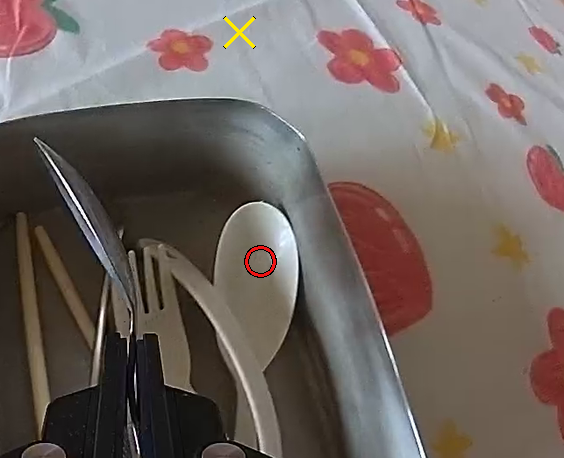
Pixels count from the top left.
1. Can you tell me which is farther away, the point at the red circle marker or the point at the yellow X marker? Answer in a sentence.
Of the point at the red circle marker and the point at the yellow X marker, the one with the larger depth is the point at the yellow X marker.
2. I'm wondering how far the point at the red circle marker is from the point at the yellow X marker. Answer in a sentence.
The point at the yellow X marker and the point at the red circle marker are 158 mm apart.
